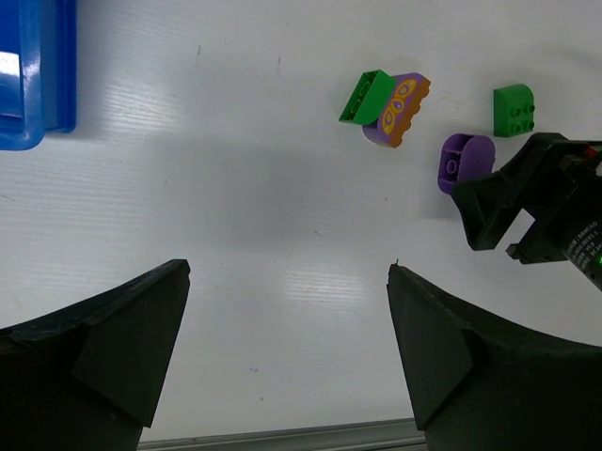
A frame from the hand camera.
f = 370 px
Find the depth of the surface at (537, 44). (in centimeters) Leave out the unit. 36.6
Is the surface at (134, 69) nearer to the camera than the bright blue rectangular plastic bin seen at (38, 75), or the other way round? bright blue rectangular plastic bin seen at (38, 75)
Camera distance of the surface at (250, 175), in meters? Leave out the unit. 0.325
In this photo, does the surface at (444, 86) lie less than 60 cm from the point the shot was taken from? Yes.
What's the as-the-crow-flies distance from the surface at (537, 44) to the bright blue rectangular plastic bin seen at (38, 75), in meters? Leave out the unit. 0.427
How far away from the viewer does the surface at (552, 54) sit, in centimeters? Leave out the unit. 37.4
